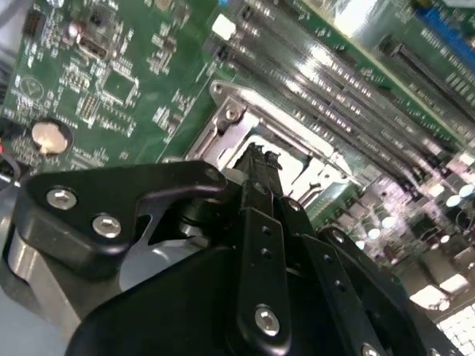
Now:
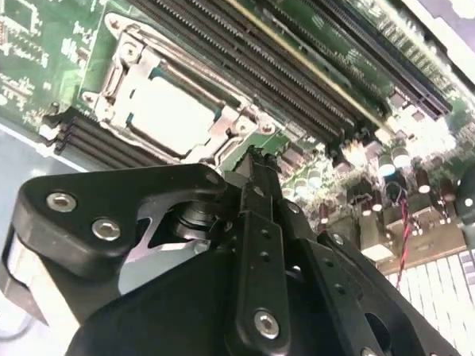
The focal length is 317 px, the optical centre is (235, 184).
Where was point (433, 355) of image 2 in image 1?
on the gripper
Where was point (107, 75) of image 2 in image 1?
[199, 138]
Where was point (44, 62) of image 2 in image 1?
[129, 131]
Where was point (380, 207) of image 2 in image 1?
[447, 237]
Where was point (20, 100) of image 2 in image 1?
hidden
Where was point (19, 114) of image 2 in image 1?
hidden
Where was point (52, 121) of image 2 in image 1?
hidden
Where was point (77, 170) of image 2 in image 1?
hidden
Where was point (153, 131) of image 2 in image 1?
hidden
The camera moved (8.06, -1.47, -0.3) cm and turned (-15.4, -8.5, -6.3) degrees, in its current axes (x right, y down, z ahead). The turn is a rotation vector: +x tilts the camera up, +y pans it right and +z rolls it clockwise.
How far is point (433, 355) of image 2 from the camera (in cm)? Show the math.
In image 1: it moves with the camera, so can't triangulate
Estimated depth ≈ 7.7 cm
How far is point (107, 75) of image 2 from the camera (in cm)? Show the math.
In image 1: (199, 138)
Lens distortion: small
Corrected for the turn = (199, 138) rotated by (15.4, 8.5, 6.3) degrees = (256, 44)
Shift in x = 256 − 107 = 149 px
Pixels from centre = 256 − 235 = 21 px
Depth = (focal length × move right − pixels from centre × move ahead) ÷ shift = (317 × 8.06 − 21 × (-0.3)) ÷ 149 = (2555.02 − (-6.3)) ÷ 149 = 2561.32 ÷ 149 = 17.2 cm
